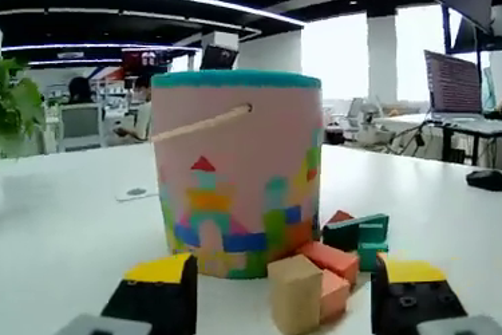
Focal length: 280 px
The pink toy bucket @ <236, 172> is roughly 16 cm across.
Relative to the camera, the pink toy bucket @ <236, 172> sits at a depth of 24 cm.
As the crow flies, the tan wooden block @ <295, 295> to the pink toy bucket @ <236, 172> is 11 cm.
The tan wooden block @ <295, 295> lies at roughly 17 cm from the camera.
